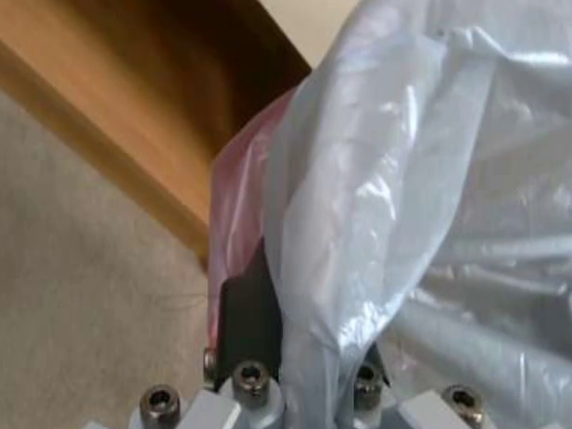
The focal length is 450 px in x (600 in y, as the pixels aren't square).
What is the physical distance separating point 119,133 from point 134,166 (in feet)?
0.100

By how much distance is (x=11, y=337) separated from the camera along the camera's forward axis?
394 millimetres

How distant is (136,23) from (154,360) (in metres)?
0.298

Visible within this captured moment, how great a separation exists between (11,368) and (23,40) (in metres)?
0.233

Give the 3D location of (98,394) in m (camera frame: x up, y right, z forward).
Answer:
(-0.139, -0.193, 0.442)

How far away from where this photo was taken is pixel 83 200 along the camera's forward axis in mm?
487

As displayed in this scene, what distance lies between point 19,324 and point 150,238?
17.3 cm

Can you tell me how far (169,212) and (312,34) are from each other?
262mm

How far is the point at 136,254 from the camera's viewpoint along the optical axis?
522 mm

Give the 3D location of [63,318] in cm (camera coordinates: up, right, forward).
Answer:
(-7.9, -22.7, 43.6)

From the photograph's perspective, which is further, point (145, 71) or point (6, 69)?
point (145, 71)

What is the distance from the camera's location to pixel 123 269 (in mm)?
503

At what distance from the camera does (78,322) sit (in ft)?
1.464

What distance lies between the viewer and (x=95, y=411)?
434mm

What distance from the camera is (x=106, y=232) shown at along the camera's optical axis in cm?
49.8

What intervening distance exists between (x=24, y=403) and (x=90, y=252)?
138mm

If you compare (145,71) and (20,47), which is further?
(145,71)

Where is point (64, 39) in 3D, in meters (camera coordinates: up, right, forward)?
(0.135, -0.227, 0.450)

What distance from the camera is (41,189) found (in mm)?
454

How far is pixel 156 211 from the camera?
0.539m
